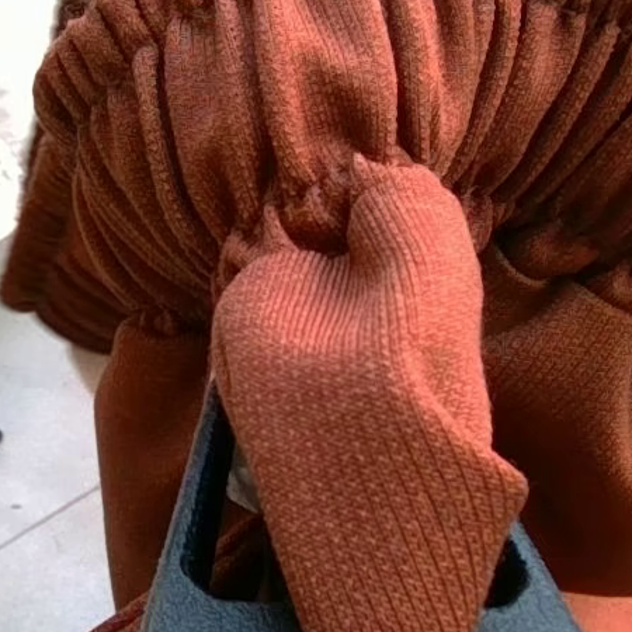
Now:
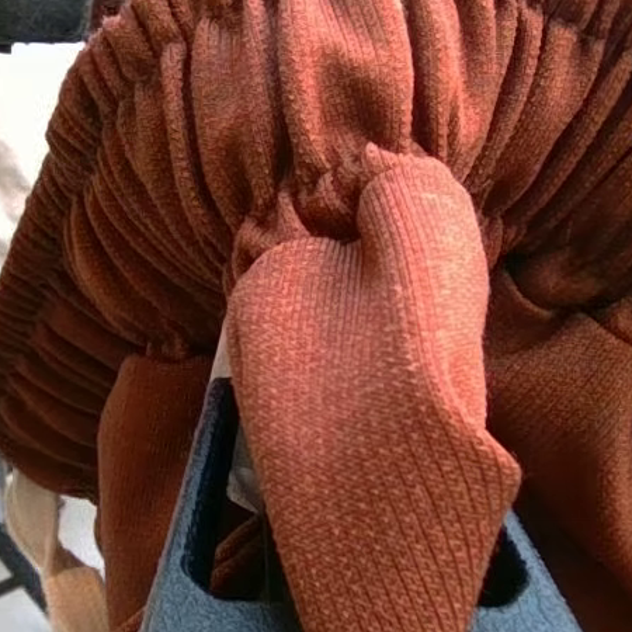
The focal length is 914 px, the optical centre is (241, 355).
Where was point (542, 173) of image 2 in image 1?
moved
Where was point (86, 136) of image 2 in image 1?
moved
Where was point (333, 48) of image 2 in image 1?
moved
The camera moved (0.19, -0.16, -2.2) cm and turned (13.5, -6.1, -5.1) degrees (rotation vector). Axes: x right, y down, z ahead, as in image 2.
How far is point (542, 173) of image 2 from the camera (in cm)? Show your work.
In image 1: it moved, so can't triangulate
Depth ≈ 11.8 cm
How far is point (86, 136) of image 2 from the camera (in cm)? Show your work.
In image 1: it moved, so can't triangulate
Depth ≈ 11.6 cm
